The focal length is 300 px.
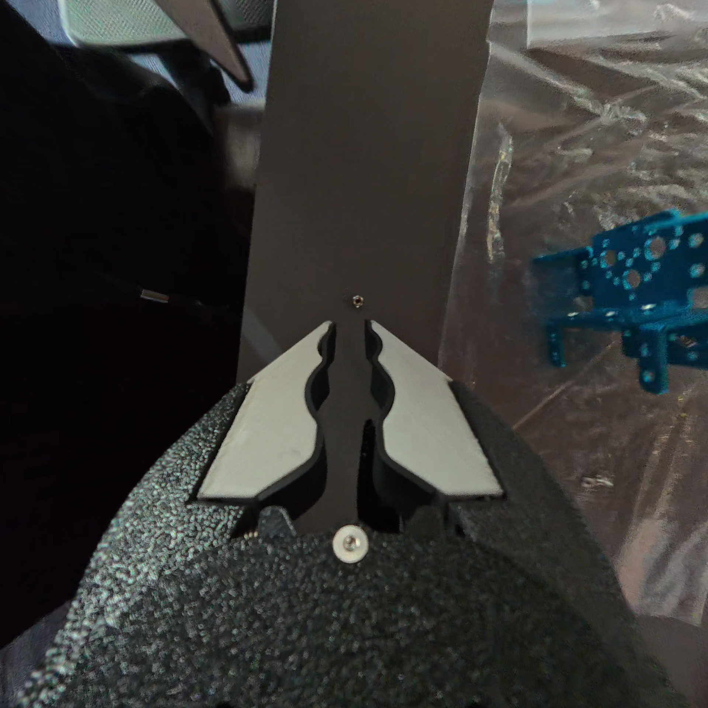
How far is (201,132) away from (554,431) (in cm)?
35.4

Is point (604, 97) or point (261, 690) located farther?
point (604, 97)

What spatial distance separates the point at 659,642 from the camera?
0.178 metres

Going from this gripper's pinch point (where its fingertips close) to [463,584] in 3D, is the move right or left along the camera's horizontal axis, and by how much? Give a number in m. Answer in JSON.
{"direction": "right", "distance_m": 0.018}

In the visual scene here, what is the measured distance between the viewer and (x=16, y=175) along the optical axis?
134 millimetres

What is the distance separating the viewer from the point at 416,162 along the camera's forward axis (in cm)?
15.1

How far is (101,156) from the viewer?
0.158 m

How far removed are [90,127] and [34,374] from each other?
0.425ft

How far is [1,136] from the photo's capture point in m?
0.129

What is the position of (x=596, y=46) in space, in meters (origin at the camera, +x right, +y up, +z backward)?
(0.115, 0.146, -0.141)

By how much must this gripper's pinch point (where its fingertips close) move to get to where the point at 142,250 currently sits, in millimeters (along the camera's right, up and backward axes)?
(-125, 47, -25)

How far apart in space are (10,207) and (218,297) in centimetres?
9.2

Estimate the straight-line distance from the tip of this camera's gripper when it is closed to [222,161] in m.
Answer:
0.244

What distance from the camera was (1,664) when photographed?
1138 mm

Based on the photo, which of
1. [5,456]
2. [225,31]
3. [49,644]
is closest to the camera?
[225,31]

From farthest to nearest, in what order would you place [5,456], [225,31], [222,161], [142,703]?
[222,161] → [5,456] → [225,31] → [142,703]

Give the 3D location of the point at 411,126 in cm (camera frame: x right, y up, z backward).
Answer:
(2.9, 11.4, -14.9)

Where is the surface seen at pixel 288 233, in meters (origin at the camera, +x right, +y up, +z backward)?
(-0.035, 0.064, -0.157)

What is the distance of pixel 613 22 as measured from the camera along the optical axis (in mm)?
140

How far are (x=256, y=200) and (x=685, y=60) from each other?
0.216 metres

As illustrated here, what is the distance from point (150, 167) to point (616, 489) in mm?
337

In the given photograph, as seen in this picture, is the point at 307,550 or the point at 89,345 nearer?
the point at 307,550

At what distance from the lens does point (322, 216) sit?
0.156 metres

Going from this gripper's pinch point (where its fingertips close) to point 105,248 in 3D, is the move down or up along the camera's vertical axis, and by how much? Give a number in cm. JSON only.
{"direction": "up", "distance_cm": 4.2}

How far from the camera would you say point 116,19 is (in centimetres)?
25.5

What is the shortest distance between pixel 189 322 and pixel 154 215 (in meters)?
0.067

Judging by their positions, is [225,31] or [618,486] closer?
[225,31]
